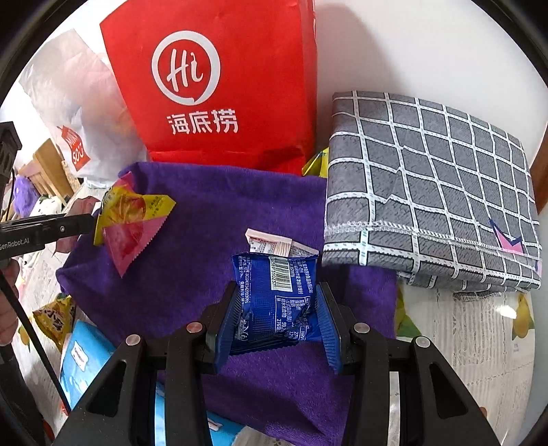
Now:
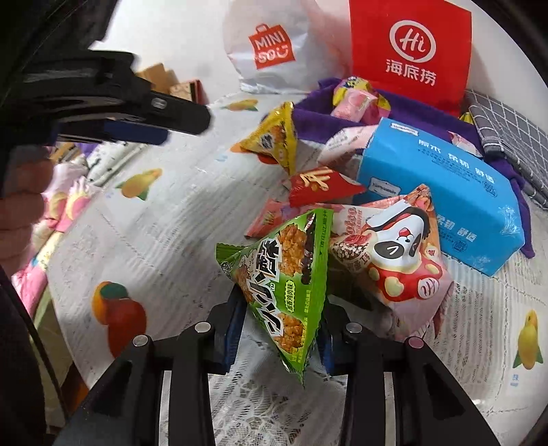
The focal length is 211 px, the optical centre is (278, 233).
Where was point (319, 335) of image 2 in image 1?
on the gripper
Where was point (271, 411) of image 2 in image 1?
out of view
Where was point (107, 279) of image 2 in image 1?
out of view
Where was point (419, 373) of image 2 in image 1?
on the gripper
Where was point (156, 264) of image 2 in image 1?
out of view
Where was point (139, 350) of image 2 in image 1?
on the gripper
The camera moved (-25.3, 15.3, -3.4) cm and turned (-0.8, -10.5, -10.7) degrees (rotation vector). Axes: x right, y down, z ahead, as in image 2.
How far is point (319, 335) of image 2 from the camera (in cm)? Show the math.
Same point in image 1: it moves with the camera, so can't triangulate
Depth by eye ≈ 8.2 cm
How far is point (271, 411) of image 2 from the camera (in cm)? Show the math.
Same point in image 1: out of view, so can't triangulate
Depth by eye ≈ 8.8 cm
